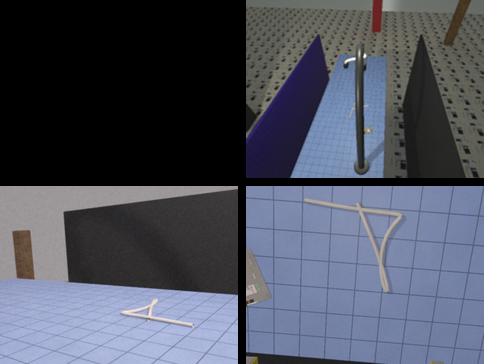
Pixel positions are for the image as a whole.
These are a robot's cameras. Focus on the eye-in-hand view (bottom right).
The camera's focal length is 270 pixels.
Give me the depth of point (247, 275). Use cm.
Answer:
42.8 cm.
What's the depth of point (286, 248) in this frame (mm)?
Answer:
417 mm.
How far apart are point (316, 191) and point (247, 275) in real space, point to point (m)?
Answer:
0.172 m.
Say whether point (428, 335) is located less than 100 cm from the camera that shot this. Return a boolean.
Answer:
True
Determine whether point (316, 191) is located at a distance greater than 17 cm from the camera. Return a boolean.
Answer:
True
